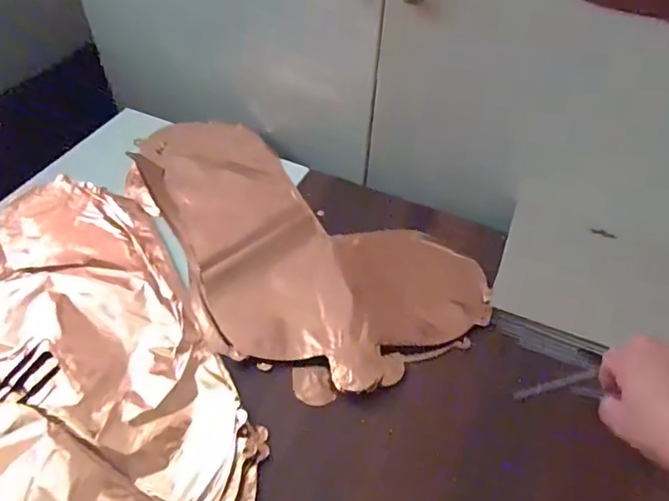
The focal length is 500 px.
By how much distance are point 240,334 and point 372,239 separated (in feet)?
0.574

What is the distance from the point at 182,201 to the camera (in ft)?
1.907

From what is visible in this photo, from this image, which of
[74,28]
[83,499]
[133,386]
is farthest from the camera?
[74,28]

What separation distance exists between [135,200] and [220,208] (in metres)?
0.103

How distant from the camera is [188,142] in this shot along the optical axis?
2.106 ft

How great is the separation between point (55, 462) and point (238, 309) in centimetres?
18.6

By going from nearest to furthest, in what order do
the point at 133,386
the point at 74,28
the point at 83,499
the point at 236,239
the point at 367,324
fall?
the point at 83,499, the point at 133,386, the point at 367,324, the point at 236,239, the point at 74,28

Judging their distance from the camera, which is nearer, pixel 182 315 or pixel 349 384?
pixel 349 384

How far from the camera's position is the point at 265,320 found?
1.528 ft

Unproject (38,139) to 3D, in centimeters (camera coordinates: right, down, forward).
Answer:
(-46.2, -17.4, 78.0)

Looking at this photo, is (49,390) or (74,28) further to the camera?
(74,28)

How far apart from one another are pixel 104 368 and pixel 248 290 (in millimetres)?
143

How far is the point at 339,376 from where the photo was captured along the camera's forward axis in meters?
0.428

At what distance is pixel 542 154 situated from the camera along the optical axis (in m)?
0.566

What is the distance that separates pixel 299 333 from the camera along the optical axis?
457 millimetres

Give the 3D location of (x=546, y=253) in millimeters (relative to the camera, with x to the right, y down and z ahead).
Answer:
(253, 3, 597)

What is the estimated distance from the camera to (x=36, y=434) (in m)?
0.390

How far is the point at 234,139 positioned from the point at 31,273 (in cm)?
27.9

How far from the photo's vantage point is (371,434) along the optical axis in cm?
41.4

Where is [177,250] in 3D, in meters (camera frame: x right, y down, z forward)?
(-0.168, 0.000, 0.533)

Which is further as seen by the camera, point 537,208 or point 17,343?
point 537,208

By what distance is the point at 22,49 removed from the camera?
0.729 m

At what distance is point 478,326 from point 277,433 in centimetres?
21.3
